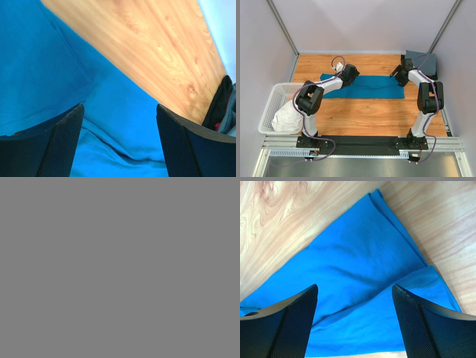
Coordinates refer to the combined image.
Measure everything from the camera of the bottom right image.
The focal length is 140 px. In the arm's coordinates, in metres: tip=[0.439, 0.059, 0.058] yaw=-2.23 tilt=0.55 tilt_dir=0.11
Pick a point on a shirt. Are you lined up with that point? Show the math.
Shirt: at (358, 291)
Going straight down, the gripper lands at: (366, 273)
Gap right in the picture ≈ -0.011 m
Gap up in the picture ≈ -0.031 m
Picture right, in the arm's axes = (cos(yaw), sin(yaw)) = (cos(-2.23), sin(-2.23)) = (-0.612, -0.790)
Picture up, in the arm's axes = (-sin(yaw), cos(yaw)) = (0.790, -0.612)
Move = gap right * picture right + gap up * picture up = -0.011 * (-0.612, -0.790) + (-0.031) * (0.790, -0.612) = (-0.018, 0.028) m
Target = tip + move = (0.439, 0.059) + (-0.018, 0.028) = (0.421, 0.087) m
Distance to move = sqrt((-0.018)^2 + 0.028^2) = 0.033 m
Lined up (within 0.02 m)? 0.033 >= 0.02, so no
